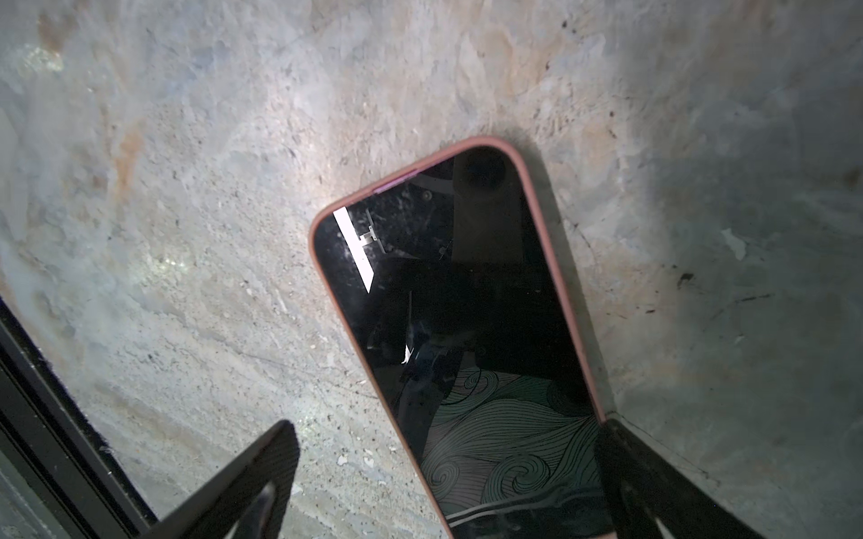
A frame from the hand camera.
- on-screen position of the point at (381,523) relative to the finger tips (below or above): below
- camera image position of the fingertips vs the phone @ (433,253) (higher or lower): lower
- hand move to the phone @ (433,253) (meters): 0.002 to the left, 0.046 up and 0.028 forward
